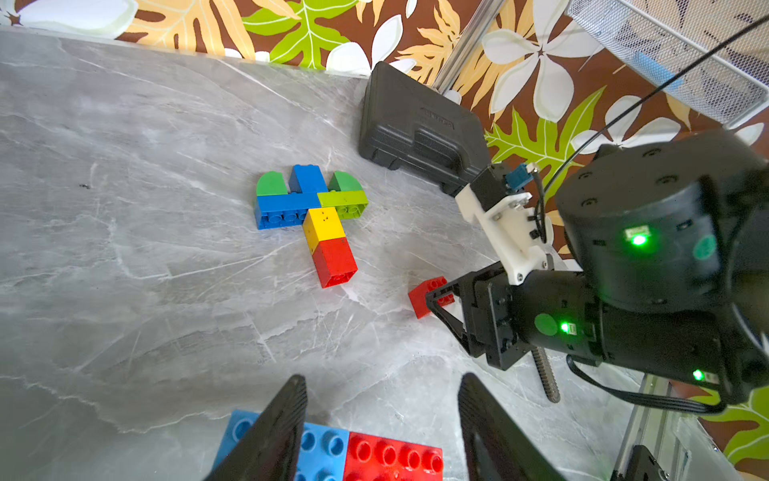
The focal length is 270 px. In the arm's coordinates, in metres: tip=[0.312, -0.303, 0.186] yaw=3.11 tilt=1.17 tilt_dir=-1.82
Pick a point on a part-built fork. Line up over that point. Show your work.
Part-built fork: at (309, 209)
Where the gripper would land: (288, 428)
Error right in the picture: about -0.022 m (measured in the arm's xy plane; from this camera angle, the point appears right of the landing spot)
Error up in the picture: about 0.184 m
Picture right, in the arm's axes = (cos(yaw), sin(yaw)) = (cos(3.11), sin(3.11)) = (-1.000, 0.032)
Picture up, in the arm's axes = (-sin(yaw), cos(yaw)) = (-0.032, -1.000)
Move = error right * picture right + error up * picture up = -0.022 * (-1.000, 0.032) + 0.184 * (-0.032, -1.000) = (0.016, -0.185) m
Goal = tip + move = (0.312, -0.303) + (0.016, -0.185) = (0.328, -0.488) m
Distance to move = sqrt(0.016^2 + (-0.185)^2) = 0.186 m
Lined up already (within 0.02 m)? 0.186 >= 0.02, so no
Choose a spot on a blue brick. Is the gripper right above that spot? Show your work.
Blue brick: at (321, 445)
Where the gripper would land: (288, 428)
Error right in the picture: about 0.001 m
Error up in the picture: about -0.013 m
Picture right, in the arm's axes = (cos(yaw), sin(yaw)) = (cos(3.11), sin(3.11)) = (-1.000, 0.032)
Picture up, in the arm's axes = (-sin(yaw), cos(yaw)) = (-0.032, -1.000)
Move = error right * picture right + error up * picture up = 0.001 * (-1.000, 0.032) + (-0.013) * (-0.032, -1.000) = (-0.001, 0.013) m
Goal = tip + move = (0.312, -0.303) + (-0.001, 0.013) = (0.311, -0.290) m
Distance to move = sqrt((-0.001)^2 + 0.013^2) = 0.013 m
Lined up (within 0.02 m)? 0.013 < 0.02, so yes
